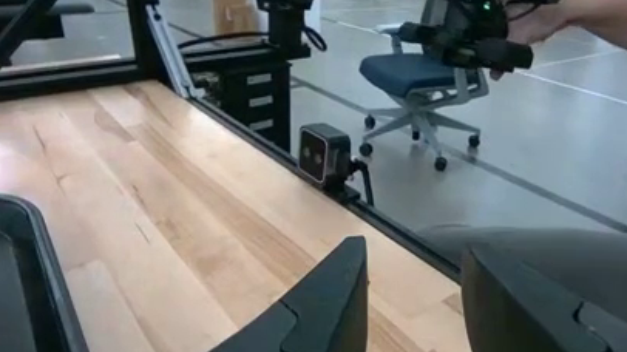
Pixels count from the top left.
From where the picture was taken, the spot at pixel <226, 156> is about 543 mm away.
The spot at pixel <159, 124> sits 617 mm from the camera.
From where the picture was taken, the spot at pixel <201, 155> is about 546 mm away.
